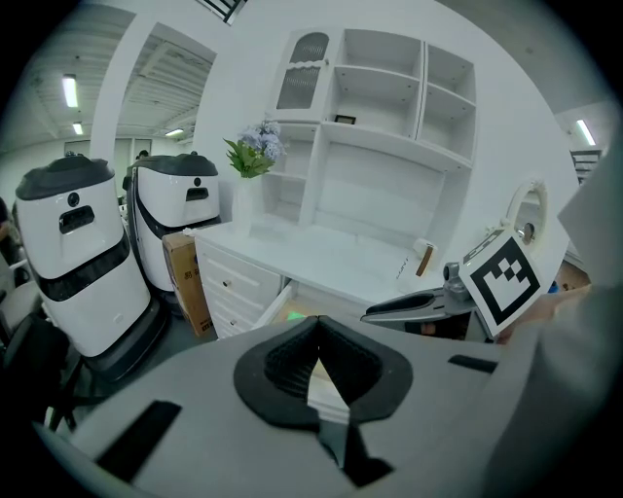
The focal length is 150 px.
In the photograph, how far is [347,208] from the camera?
85.7 cm

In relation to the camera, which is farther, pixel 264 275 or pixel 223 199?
pixel 223 199

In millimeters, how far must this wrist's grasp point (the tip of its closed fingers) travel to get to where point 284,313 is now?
276

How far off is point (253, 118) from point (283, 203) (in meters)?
0.68

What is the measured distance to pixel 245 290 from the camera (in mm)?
456

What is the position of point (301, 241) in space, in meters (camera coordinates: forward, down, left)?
(0.583, -0.022, 0.052)

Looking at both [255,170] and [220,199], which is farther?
[220,199]

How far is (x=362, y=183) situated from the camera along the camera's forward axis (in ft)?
2.58

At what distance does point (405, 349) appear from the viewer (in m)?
0.06

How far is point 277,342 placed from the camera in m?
0.07

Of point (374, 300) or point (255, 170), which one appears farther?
point (255, 170)

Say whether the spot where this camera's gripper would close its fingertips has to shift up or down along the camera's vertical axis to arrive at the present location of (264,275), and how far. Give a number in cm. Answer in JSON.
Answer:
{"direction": "down", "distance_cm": 3.0}

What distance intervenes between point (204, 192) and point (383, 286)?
3.530ft

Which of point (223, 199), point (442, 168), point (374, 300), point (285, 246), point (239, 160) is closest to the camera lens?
point (374, 300)

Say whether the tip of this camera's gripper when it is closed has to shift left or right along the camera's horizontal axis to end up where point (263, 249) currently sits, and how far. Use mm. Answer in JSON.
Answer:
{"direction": "left", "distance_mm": 173}

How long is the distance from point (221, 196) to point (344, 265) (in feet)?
3.85

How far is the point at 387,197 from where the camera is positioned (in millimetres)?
768

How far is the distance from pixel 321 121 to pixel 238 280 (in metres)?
0.72

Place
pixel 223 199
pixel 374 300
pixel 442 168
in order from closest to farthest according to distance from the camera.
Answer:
1. pixel 374 300
2. pixel 442 168
3. pixel 223 199

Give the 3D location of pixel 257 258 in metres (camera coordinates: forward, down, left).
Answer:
(0.405, 0.032, 0.163)

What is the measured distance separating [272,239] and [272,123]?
39.2 centimetres

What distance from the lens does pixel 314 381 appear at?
24.2 cm

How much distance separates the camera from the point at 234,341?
0.07m

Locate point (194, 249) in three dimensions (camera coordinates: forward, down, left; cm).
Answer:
(56.0, 1.1, 54.4)

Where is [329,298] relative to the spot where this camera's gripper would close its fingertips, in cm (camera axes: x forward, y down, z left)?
(30.6, 9.6, -3.6)

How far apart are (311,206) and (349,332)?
739mm

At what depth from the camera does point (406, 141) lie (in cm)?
46.7
